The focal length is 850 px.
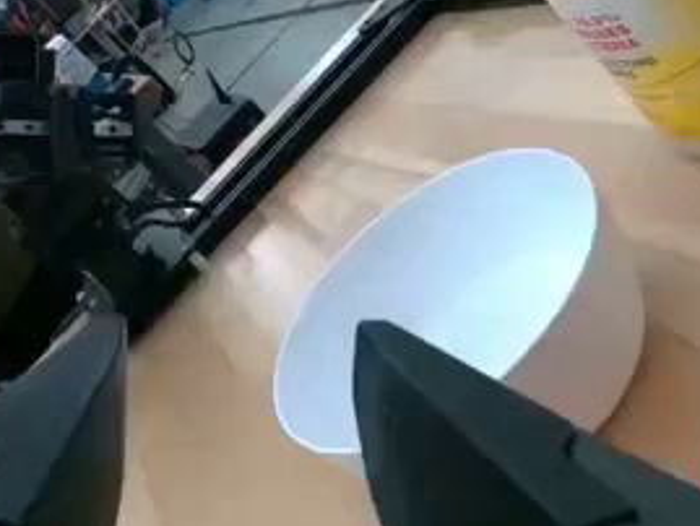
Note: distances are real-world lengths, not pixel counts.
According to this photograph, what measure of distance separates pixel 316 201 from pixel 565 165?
33.6cm

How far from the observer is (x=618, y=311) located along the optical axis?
0.32m

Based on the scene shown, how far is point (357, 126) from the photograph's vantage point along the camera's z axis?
704mm

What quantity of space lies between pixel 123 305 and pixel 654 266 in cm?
48.2

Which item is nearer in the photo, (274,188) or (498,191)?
(498,191)

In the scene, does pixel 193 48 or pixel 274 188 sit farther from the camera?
pixel 193 48

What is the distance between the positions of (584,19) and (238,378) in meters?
0.30

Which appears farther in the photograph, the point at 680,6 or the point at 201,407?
the point at 201,407

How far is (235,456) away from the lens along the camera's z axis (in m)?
0.48

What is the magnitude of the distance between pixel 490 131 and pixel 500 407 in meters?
0.47

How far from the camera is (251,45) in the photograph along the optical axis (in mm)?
4081

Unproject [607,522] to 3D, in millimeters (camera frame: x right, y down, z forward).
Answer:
(18, 18, 66)

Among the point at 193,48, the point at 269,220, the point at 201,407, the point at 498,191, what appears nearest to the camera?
the point at 498,191

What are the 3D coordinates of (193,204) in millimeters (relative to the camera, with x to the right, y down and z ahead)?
(-146, -54, 774)

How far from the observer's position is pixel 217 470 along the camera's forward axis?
48.7cm

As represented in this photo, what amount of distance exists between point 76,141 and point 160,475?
233 millimetres

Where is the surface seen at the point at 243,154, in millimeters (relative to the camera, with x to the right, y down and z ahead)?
(-107, -106, 827)

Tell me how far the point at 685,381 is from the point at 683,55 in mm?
127

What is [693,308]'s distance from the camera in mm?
342

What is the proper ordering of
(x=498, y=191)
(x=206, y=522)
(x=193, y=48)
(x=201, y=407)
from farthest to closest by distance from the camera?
(x=193, y=48)
(x=201, y=407)
(x=206, y=522)
(x=498, y=191)

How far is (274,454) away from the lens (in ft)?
1.50

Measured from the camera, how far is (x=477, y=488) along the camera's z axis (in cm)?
7.8

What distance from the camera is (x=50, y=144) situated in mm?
556
